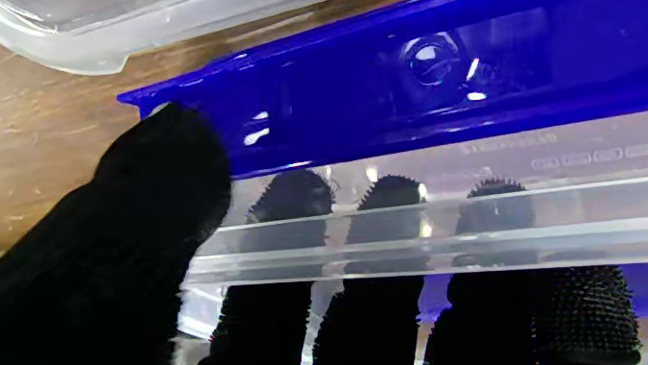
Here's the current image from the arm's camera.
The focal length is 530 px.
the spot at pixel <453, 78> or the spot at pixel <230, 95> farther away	spot at pixel <230, 95>
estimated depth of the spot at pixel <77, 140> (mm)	207
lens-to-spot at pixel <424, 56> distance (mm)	102
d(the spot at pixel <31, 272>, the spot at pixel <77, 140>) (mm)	156
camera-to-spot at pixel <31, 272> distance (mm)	66
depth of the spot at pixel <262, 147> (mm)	123
